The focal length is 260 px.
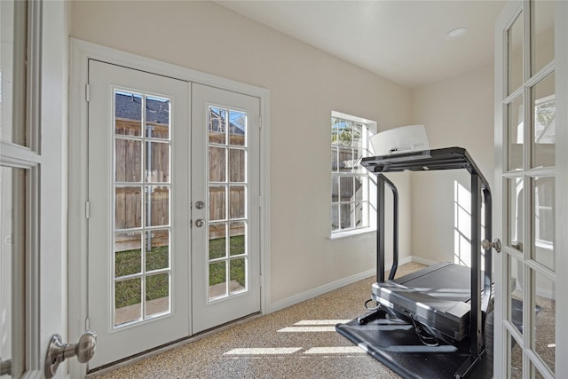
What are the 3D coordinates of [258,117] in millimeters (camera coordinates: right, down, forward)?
(-241, -685, 2488)

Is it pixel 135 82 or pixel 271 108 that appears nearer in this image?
pixel 135 82

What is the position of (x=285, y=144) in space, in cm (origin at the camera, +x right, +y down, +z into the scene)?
(1, -47, 269)

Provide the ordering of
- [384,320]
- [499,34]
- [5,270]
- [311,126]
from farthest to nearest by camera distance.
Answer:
[311,126] > [384,320] > [499,34] > [5,270]

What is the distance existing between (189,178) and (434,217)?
3.59 meters

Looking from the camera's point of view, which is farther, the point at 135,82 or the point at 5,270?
the point at 135,82

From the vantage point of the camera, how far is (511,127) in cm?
123

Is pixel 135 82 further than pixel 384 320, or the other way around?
pixel 384 320

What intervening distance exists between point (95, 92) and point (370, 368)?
2633 millimetres

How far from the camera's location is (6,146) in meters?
0.42

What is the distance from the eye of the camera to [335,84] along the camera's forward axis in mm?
3160

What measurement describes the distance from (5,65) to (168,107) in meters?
1.69

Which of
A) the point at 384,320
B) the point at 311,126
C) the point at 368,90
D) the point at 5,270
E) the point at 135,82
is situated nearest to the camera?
the point at 5,270

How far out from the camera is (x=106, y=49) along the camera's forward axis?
1756mm

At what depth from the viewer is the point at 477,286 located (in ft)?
5.69

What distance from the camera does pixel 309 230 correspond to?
2.90 meters

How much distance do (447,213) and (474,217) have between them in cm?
232

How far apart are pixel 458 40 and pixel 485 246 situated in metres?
2.57

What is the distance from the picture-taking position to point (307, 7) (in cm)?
229

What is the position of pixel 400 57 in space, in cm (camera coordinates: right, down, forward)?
(143, -162, 320)

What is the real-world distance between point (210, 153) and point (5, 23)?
179cm

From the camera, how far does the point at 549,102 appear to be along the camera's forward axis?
91 centimetres

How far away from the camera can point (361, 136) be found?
3.76m
